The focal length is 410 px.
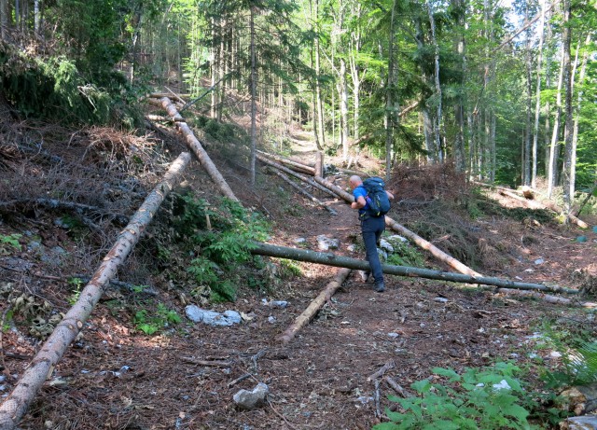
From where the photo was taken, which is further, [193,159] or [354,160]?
[354,160]

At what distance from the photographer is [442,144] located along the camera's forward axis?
20391mm

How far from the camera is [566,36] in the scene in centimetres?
1780

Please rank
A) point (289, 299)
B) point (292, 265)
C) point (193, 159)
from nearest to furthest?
point (289, 299)
point (292, 265)
point (193, 159)

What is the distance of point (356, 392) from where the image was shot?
3875mm

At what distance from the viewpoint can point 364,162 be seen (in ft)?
82.0

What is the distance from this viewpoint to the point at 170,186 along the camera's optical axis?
704 centimetres

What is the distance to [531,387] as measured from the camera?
3.77 metres

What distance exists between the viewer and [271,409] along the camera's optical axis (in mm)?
3602

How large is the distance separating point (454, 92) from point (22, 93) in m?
14.0

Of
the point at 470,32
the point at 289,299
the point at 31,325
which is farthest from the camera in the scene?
the point at 470,32

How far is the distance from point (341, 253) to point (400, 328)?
465 cm

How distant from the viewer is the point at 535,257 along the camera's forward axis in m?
13.6

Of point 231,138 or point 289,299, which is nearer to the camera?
point 289,299

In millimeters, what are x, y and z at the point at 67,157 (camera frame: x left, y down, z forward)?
(3944, -988, 6930)

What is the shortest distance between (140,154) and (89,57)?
334cm

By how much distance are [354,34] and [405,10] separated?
11.3 m

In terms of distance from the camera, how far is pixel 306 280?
8305 mm

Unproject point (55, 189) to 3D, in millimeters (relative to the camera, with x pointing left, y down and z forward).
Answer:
(3630, -376, 6059)

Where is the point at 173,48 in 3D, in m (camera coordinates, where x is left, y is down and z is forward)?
(9.89, -13.26, 32.22)

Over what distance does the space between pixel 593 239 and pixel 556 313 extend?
1301cm

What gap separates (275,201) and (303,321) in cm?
760

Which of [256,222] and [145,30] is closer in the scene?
[256,222]
